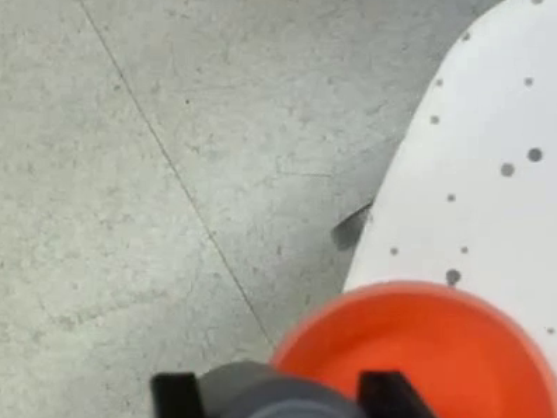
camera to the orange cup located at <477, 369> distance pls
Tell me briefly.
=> The depth is 0.203 metres.
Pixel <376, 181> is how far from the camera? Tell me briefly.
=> 0.760 metres, roughly.
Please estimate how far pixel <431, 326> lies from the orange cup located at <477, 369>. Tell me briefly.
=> The distance is about 0.012 metres.
